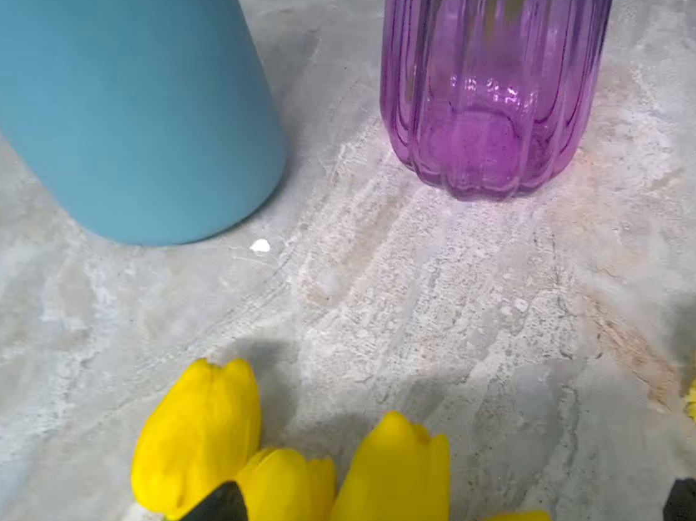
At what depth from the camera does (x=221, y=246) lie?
218 mm

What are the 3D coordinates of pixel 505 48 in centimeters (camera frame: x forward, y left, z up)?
(16.0, -6.4, 8.0)

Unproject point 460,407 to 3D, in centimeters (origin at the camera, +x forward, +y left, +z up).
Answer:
(15.9, -4.5, -5.5)

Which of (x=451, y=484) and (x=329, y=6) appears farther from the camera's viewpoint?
(x=329, y=6)

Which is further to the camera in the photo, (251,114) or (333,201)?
(333,201)

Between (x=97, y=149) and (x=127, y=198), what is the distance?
0.077 feet

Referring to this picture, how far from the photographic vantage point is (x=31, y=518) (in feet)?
0.53

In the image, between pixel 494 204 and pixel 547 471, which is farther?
pixel 494 204

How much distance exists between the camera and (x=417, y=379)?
168 millimetres

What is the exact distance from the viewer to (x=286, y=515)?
12.3 cm

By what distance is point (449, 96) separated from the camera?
0.18 m

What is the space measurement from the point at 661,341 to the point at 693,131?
0.16 m

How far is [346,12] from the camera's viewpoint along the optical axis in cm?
34.1

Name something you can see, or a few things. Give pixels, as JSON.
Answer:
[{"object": "purple vase", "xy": [485, 91]}]

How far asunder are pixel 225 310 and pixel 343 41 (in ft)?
0.70

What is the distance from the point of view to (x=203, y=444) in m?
0.14

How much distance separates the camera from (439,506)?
0.12 meters

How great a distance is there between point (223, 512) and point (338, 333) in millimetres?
93
